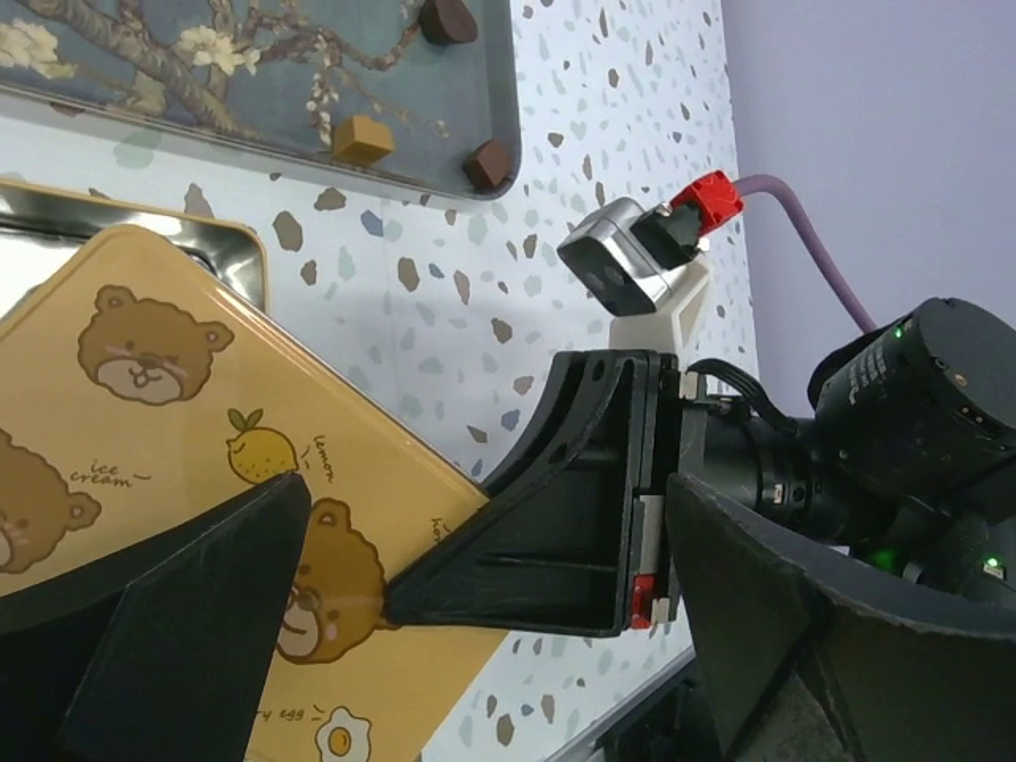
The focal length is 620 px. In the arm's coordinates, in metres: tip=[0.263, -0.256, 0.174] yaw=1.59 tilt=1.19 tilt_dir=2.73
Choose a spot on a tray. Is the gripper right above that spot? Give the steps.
Tray: pixel (308, 64)
Spot straight below the gripper: (214, 486)
Gap right in the image ≈ 0.024 m
Gap up in the image ≈ 0.204 m
Image right, in the arm's axes = (cos(yaw), sin(yaw)) = (cos(1.59), sin(1.59)) = (-0.019, 1.000)
Image up, in the arm's axes = (-sin(yaw), cos(yaw)) = (-1.000, -0.019)
Move = gap right · image right + gap up · image up = 0.024 · (-0.019, 1.000) + 0.204 · (-1.000, -0.019) = (-0.204, 0.020) m
Target = tip + move = (0.263, -0.256) + (-0.204, 0.020) = (0.059, -0.236) m
Length of the move = √((-0.204)² + 0.020²) = 0.205 m
Lined up (within 0.02 m)? 0.205 ≥ 0.02, so no
